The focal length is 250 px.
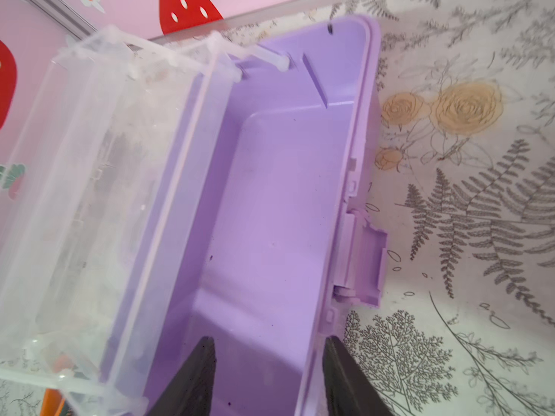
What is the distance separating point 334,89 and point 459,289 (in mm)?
157

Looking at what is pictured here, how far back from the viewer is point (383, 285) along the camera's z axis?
17.2 centimetres

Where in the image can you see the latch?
(362, 261)

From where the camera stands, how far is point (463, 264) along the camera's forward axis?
0.158 metres

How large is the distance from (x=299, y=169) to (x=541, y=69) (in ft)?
0.545

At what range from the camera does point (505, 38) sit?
0.181 metres

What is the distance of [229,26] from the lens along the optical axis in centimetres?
34.9

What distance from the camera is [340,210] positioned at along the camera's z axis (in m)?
0.125

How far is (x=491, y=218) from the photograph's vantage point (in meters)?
0.157

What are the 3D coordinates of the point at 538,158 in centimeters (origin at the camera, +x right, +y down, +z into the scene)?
(15.4, -2.7, 15.5)

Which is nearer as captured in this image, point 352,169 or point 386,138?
point 352,169

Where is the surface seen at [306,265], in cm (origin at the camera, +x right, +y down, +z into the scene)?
(2.2, 4.1, 19.8)

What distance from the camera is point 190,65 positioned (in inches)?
6.42

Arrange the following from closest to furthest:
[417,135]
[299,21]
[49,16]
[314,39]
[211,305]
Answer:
[314,39] < [417,135] < [211,305] < [299,21] < [49,16]

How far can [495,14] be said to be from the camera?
0.189 metres

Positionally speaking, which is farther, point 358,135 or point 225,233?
point 225,233

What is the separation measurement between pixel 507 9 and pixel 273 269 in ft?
0.806
